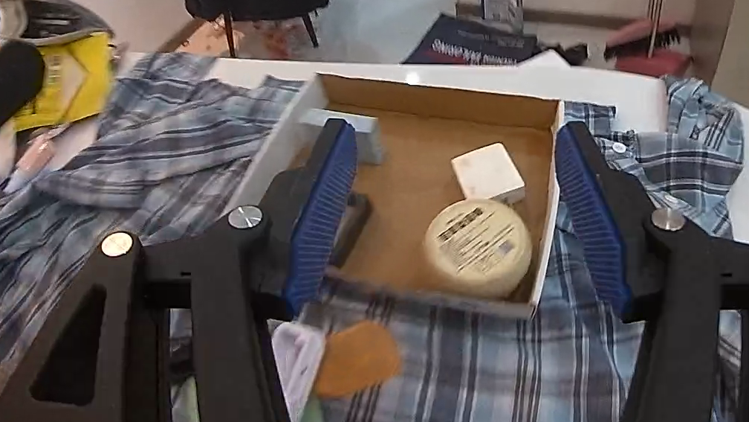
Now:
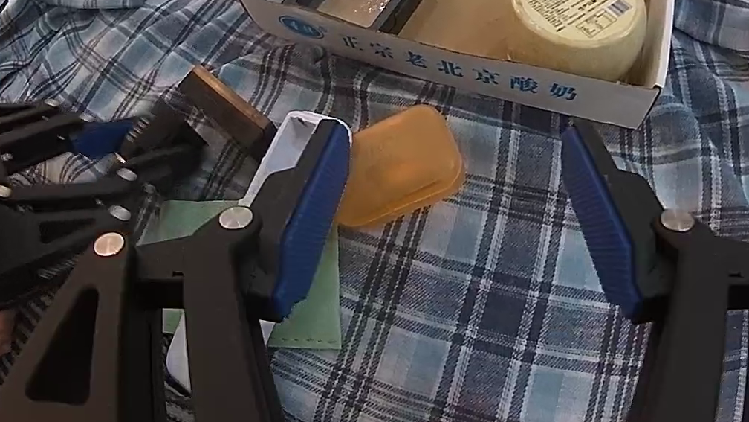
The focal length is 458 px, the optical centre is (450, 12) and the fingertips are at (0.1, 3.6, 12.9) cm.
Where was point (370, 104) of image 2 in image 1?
[334, 313]
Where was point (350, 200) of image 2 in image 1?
[327, 378]
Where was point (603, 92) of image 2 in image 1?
[496, 306]
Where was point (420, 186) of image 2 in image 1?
[374, 368]
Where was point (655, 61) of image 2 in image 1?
[535, 282]
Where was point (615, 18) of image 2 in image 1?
[502, 257]
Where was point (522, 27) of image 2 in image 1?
[434, 268]
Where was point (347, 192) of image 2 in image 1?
[324, 373]
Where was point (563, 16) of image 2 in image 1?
[463, 257]
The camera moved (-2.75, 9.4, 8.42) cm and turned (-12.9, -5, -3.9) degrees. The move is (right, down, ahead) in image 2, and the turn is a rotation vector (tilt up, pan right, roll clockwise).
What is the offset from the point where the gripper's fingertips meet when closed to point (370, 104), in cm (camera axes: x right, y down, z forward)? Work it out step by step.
In image 1: (334, 313)
Lens distortion: too large to triangulate
Depth by eye ≈ 22.6 cm
Right of the camera ≈ -4.0 cm
Down from the camera ≈ 4.7 cm
From the fingertips = (right, down, depth) − fingertips = (-4.0, 4.7, 22.6) − (0.1, 3.6, 12.9) = (-4.1, 1.1, 9.7) cm
Between the fingers? no
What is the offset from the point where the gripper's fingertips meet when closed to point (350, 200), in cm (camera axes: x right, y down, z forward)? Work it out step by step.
In image 1: (327, 378)
Lens distortion: too large to triangulate
Depth by eye ≈ 17.5 cm
Right of the camera ≈ -4.1 cm
Down from the camera ≈ 7.8 cm
From the fingertips = (right, down, depth) − fingertips = (-4.1, 7.8, 17.5) − (0.1, 3.6, 12.9) = (-4.2, 4.2, 4.6) cm
Between the fingers? no
